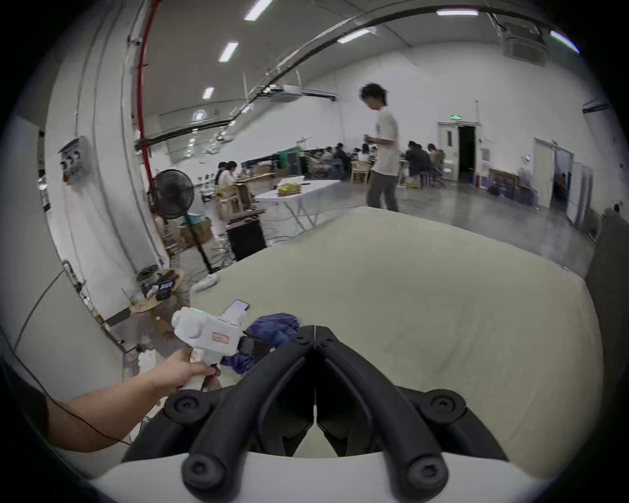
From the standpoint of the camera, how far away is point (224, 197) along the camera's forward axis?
11.895 ft

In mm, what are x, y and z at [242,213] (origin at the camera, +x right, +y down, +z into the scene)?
(-903, -482, 2203)

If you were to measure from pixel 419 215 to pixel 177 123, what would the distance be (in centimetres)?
991.3

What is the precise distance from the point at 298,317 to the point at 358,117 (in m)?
8.63

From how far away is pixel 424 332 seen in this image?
0.46 m

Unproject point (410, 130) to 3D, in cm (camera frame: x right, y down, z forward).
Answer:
(350.5, -446.2, 530.2)

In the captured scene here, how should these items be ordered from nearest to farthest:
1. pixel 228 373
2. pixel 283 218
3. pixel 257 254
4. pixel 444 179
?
pixel 228 373
pixel 257 254
pixel 283 218
pixel 444 179

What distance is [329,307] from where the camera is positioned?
632 millimetres

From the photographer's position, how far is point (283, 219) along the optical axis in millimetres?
3226

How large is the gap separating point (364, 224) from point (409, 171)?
12.506 feet

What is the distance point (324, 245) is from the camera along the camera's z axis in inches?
41.10

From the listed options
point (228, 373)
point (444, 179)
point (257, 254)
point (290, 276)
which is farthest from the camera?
point (444, 179)

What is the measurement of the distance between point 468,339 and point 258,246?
1.95 metres

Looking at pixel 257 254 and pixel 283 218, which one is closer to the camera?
pixel 257 254

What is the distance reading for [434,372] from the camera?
13.76 inches

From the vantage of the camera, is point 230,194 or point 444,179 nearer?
point 230,194

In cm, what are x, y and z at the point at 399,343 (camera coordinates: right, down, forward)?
(24.2, 26.1, 45.8)

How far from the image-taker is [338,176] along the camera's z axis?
611.7 centimetres

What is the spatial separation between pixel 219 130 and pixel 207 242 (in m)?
7.53

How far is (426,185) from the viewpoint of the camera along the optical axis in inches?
174.36

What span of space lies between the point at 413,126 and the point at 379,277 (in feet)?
23.64

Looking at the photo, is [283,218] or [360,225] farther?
[283,218]

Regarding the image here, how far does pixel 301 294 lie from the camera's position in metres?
0.71
